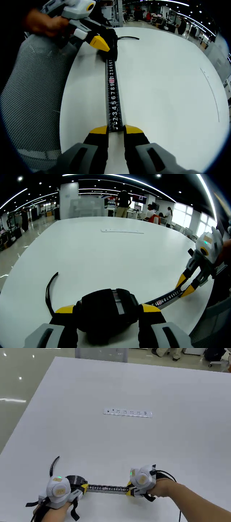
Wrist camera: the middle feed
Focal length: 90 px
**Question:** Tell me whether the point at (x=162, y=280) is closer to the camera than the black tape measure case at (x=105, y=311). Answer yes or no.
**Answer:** no

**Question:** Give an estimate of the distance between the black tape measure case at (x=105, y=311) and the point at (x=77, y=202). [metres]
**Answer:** 1.299 metres

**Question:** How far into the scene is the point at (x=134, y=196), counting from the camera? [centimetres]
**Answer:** 470.0 centimetres

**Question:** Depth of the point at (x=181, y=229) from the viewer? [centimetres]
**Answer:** 334.9 centimetres

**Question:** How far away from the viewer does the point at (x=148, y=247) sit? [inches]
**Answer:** 14.1 inches

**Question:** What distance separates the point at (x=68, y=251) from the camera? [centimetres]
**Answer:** 28.6 centimetres

